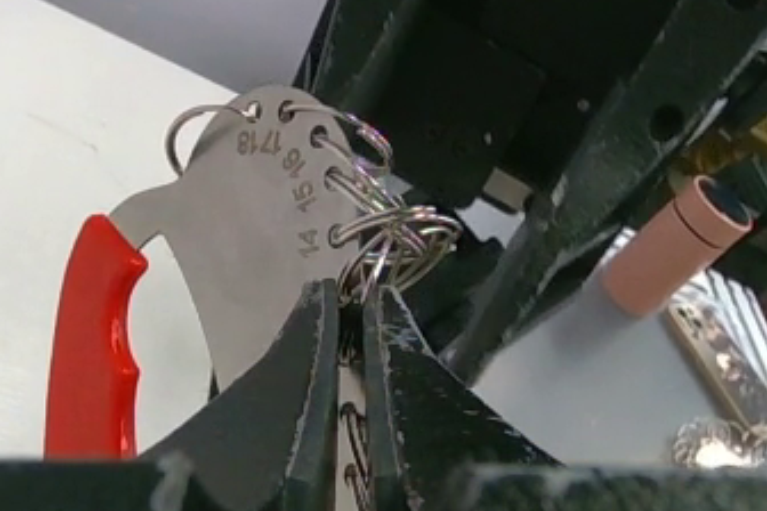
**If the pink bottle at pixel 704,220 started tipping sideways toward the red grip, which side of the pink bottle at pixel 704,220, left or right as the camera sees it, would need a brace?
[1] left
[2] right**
[1]

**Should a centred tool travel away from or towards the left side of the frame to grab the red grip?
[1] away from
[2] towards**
[2]

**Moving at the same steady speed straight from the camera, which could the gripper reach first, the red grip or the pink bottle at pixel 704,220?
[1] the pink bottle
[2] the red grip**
[2]

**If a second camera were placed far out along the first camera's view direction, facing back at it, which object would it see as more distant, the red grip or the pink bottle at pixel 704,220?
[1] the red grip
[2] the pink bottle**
[1]

